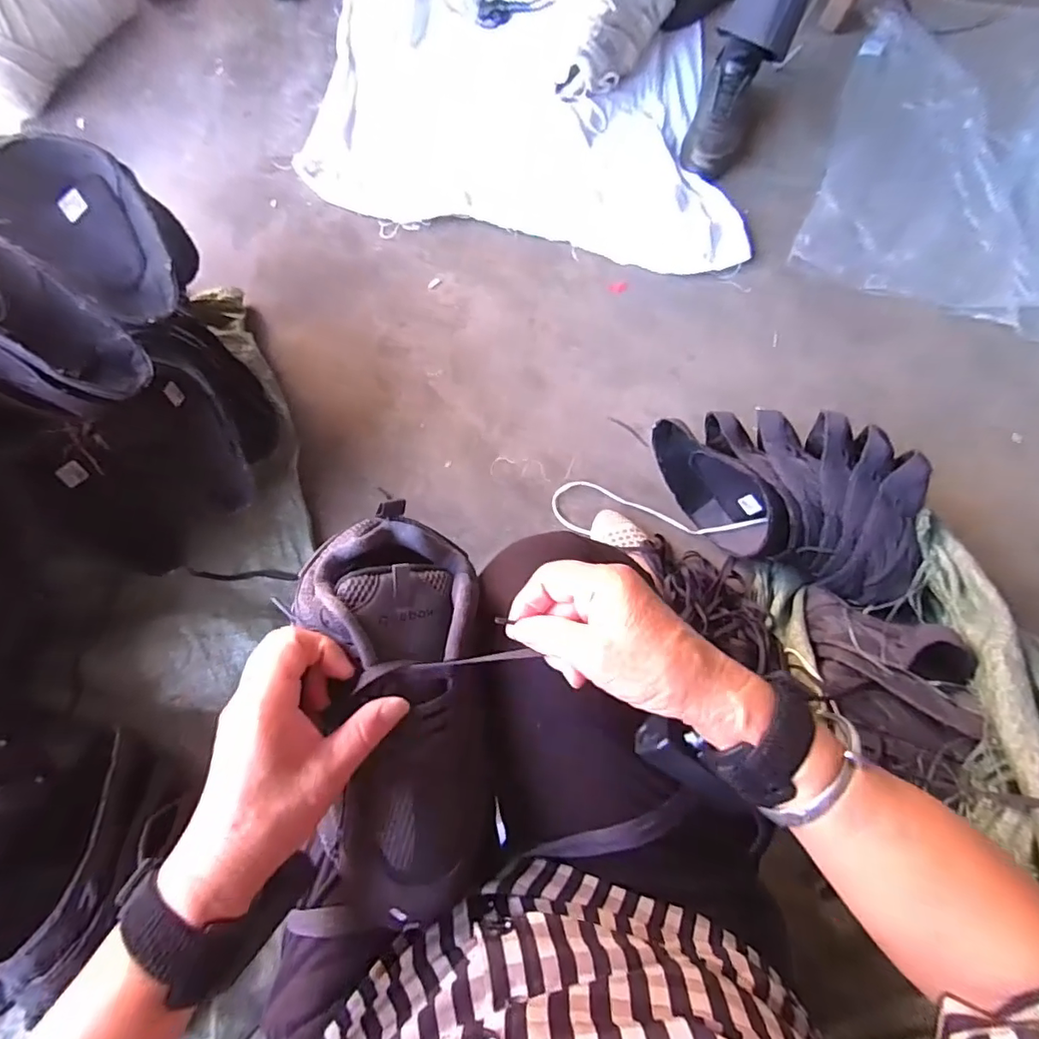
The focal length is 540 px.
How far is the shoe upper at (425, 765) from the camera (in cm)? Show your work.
Opposite edges: (381, 505), (412, 926)
True span ≈ 26.6 cm
Span in pixels = √((412 - 381)² + (926 - 505)²) = 422 px
Depth = focal length × true span / span in pixels = 540 × 26.6 / 422 = 34.0 cm
